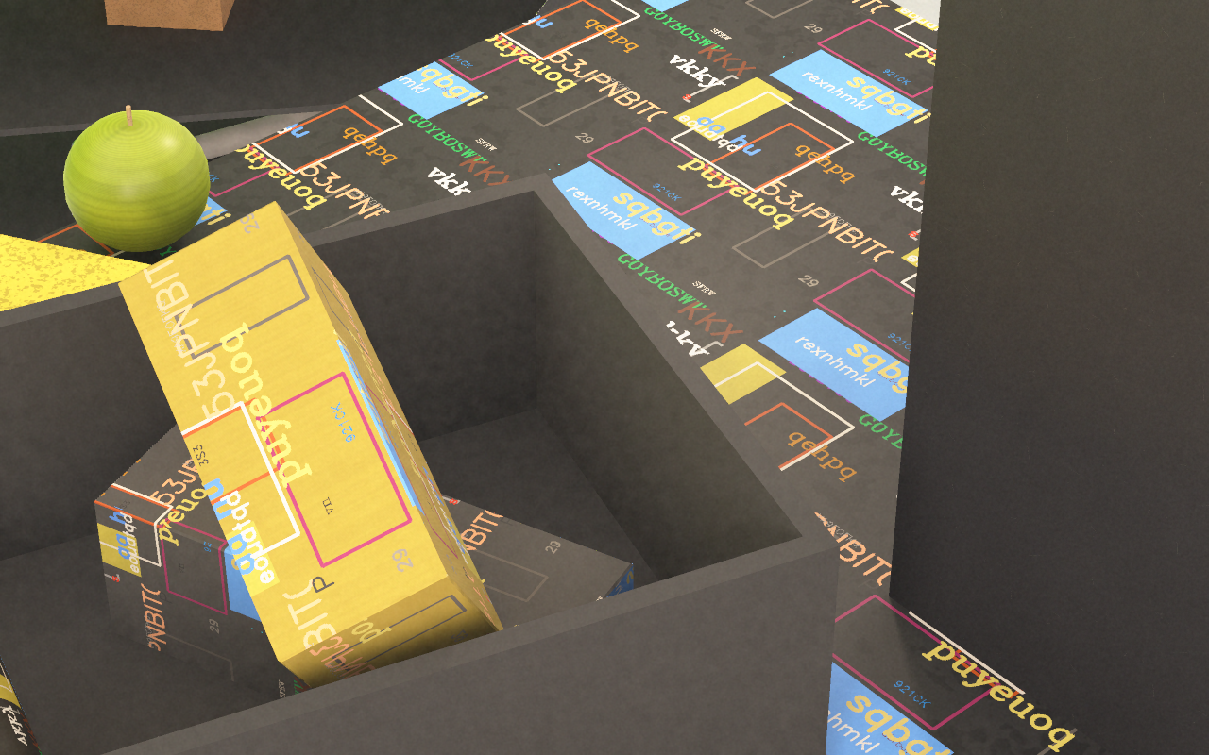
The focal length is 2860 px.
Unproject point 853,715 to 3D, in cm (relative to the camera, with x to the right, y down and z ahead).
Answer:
(9.8, 13.3, 112.0)

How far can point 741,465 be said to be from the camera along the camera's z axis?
1059mm

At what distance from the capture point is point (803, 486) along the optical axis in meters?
1.229

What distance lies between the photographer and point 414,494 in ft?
3.247

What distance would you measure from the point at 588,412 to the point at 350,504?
0.237m

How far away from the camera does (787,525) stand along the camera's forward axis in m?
1.033

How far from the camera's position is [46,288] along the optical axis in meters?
1.300

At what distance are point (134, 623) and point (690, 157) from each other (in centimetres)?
42.4

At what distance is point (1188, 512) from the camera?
1.012 metres

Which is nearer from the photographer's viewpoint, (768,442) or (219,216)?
(768,442)

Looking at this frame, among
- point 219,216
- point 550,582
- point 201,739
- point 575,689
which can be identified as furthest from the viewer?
point 219,216

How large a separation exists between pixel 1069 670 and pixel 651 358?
0.663 ft

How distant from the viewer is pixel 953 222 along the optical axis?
3.425 feet

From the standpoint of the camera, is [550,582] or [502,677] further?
[550,582]

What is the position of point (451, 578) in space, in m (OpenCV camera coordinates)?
(-0.052, 0.069, 0.971)

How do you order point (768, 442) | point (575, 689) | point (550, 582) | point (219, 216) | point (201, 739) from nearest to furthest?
point (201, 739) → point (575, 689) → point (550, 582) → point (768, 442) → point (219, 216)

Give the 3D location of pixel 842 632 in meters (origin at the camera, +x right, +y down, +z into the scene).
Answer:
(0.096, 0.103, 1.157)

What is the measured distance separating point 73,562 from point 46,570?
0.011 meters

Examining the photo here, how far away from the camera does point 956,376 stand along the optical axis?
1.080 meters

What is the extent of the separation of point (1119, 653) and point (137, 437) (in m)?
0.408

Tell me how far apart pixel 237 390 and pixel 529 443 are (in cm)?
26.0

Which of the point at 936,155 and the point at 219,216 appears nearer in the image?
the point at 936,155

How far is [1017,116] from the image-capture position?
0.994m
